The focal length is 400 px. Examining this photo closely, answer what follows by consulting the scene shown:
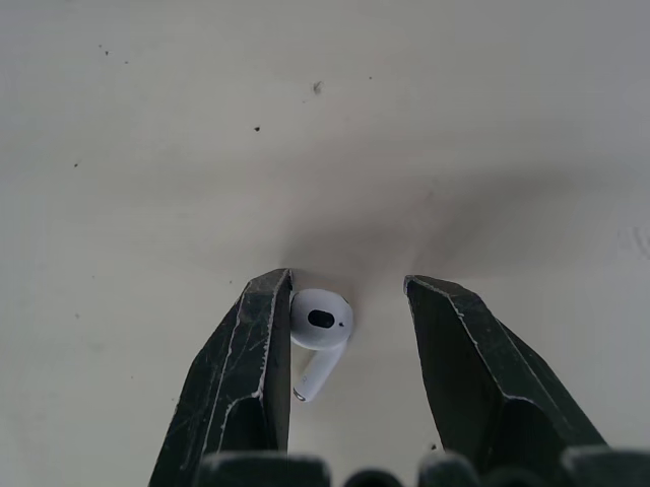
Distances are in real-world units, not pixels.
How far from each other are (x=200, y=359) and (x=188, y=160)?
57 millimetres

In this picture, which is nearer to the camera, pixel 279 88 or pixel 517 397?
pixel 517 397

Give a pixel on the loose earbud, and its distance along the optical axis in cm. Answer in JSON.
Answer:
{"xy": [316, 333], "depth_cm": 9.7}

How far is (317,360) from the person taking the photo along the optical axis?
4.21 inches

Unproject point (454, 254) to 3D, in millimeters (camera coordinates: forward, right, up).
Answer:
(107, 34, -2)

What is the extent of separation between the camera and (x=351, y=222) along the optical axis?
0.346 ft

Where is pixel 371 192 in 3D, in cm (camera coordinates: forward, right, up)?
(10.4, 1.1, 1.5)

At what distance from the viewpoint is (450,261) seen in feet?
0.35

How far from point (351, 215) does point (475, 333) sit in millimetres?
47

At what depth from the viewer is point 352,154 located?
103 millimetres

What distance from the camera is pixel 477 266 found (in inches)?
4.24

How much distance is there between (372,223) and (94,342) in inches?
3.29

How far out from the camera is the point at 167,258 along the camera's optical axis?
106mm

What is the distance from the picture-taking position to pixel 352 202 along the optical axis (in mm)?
104

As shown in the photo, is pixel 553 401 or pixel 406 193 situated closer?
pixel 553 401

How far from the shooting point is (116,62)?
10.0cm

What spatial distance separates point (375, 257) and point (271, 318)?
4.2 cm
